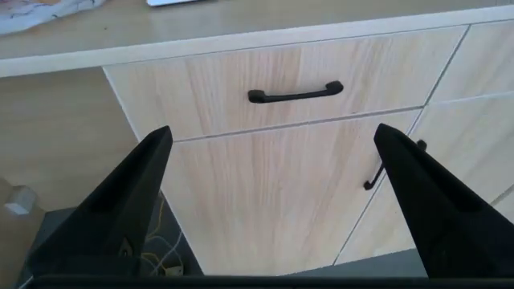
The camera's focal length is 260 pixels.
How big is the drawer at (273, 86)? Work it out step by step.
Physical size ≈ 47.1 cm
Opposite edges: (122, 105), (442, 67)
Size in pixels = √((442 − 122)² + (105 − 67)²) = 322 px
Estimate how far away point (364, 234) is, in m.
0.869
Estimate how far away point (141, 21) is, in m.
0.323
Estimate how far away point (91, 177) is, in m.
1.065
